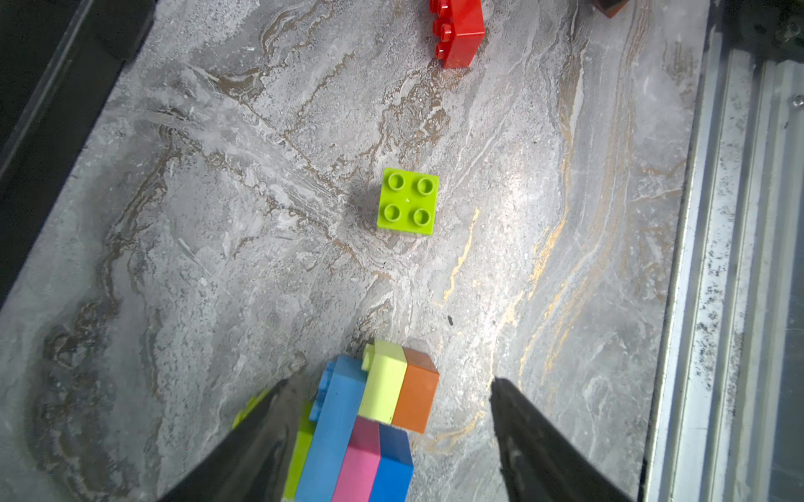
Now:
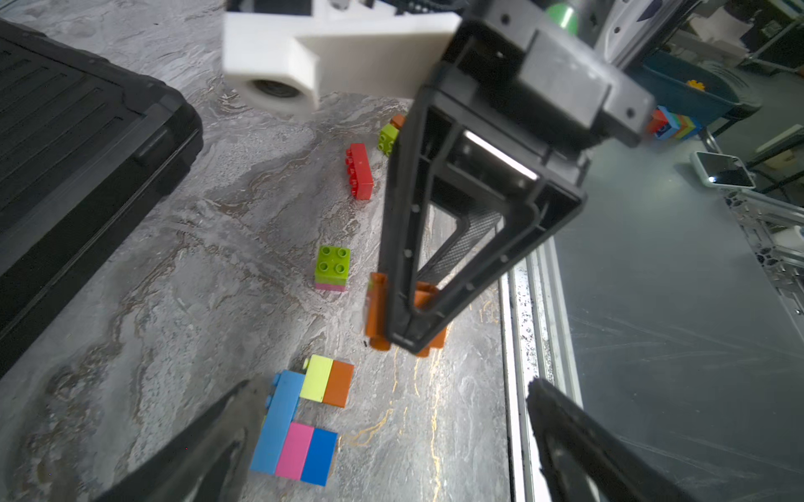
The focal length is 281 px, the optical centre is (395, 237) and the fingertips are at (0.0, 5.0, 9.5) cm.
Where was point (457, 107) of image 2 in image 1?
out of view
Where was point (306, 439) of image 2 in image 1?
[370, 471]
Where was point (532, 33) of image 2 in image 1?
out of view
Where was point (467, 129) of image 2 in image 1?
out of view
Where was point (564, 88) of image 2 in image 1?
out of view
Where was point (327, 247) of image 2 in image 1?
[396, 170]
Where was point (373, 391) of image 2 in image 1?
[458, 387]
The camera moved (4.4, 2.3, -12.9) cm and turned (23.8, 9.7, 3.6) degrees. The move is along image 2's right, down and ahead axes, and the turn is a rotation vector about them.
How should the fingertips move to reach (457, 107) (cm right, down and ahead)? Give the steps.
Same point in image 1: out of view, so can't triangulate
Depth ≈ 9.0 cm
Right of the camera ≈ 2.0 cm
Down from the camera ≈ -3.9 cm
From the fingertips = (right, down, depth) - fingertips = (2.0, -3.9, 9.0) - (0.0, 5.0, 9.5) = (2.0, -8.9, -0.5) cm
Would closing now pinch that exact spot? no
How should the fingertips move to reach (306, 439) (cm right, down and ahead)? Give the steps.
Same point in image 1: (370, 471)
Lens distortion: small
Without the rotation = (370, 471) rotated by (-23.8, -9.7, -3.6) degrees = (315, 828)
Parallax in y = 828 - 439 = 389 px
Pixels from centre = 828 - 237 = 591 px
Depth = (focal length · move down - pixels from centre · move ahead) / parallax = (281 · 2.3 - 591 · (-12.9)) / 389 = (646.3 - (-7623.9)) / 389 = 8270.2 / 389 = 21.3 cm
Right of the camera ≈ -6.8 cm
Down from the camera ≈ 14.3 cm
From the fingertips = (right, down, depth) - fingertips = (-6.8, 14.3, 21.3) - (0.0, 5.0, 9.5) = (-6.8, 9.3, 11.8) cm
Would closing now pinch that exact spot? no
